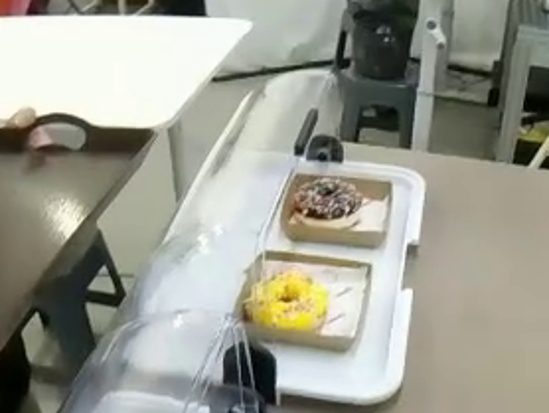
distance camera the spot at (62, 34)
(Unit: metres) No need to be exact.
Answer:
~1.66 m
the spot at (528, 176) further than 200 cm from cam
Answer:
no
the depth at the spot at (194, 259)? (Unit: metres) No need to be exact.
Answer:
~0.63 m
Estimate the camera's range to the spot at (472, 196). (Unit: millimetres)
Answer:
~1034 mm
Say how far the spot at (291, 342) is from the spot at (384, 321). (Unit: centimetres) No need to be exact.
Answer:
~11 cm
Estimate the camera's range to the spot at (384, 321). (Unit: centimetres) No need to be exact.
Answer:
~80 cm
